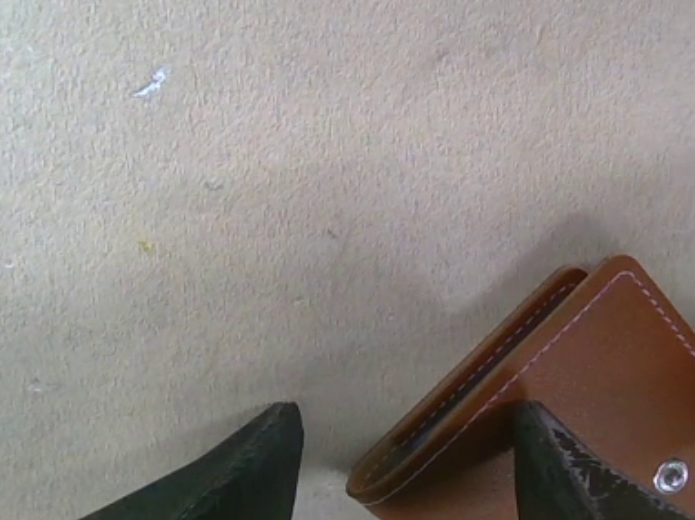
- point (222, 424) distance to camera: 151 millimeters
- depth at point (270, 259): 145 millimeters
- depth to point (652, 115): 152 millimeters
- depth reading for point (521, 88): 146 millimeters
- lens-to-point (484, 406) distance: 144 millimeters
